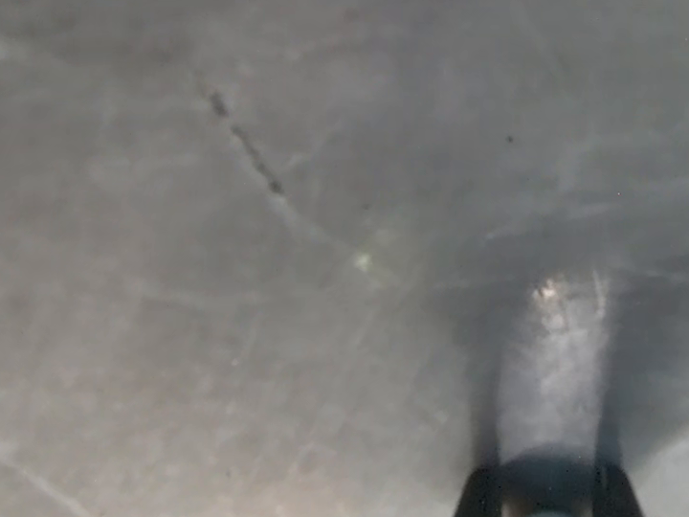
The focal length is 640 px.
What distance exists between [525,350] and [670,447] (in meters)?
0.03

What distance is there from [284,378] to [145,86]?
0.04 metres

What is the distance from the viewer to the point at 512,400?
91mm

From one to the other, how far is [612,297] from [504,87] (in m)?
0.03

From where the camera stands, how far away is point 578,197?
6.9 cm

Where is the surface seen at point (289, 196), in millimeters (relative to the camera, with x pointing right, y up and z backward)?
(-6, 7, -81)

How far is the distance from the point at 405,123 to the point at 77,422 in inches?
2.80

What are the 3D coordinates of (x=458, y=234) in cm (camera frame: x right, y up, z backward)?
(1.3, 0.3, -7.7)

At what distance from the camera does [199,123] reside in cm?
7.8

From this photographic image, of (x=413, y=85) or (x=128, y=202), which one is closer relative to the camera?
(x=413, y=85)

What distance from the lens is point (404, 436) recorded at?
10.1 centimetres

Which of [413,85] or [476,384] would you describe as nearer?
[413,85]

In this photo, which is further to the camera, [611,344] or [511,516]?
[511,516]

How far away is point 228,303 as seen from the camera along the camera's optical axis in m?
0.09

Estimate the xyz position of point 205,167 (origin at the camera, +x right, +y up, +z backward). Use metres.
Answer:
(-0.015, 0.010, -0.082)

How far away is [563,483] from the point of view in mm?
98

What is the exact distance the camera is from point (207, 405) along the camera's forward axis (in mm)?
107

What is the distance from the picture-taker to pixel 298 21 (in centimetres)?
6.7

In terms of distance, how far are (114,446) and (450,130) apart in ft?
0.24

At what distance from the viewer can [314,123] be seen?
74 millimetres

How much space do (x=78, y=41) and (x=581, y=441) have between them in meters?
0.08
